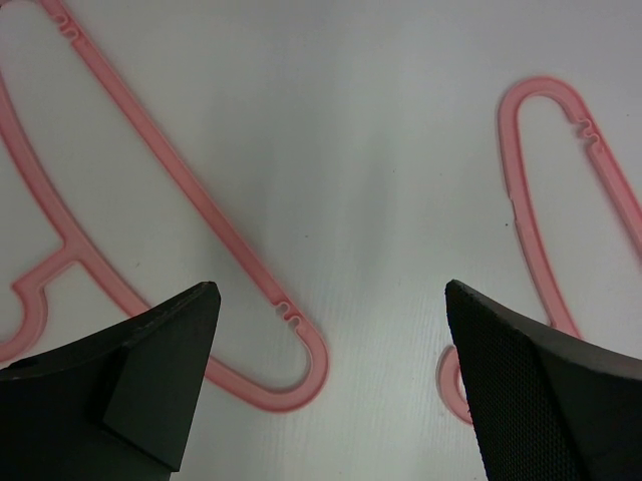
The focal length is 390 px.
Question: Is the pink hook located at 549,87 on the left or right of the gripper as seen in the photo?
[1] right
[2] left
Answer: [1] right

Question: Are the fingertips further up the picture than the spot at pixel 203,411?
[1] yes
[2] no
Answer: [1] yes

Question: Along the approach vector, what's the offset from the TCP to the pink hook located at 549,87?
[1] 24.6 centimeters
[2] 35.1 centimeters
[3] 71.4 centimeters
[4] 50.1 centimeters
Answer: [1] 24.6 centimeters

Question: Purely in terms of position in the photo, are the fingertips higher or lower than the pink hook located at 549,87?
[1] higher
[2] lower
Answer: [2] lower

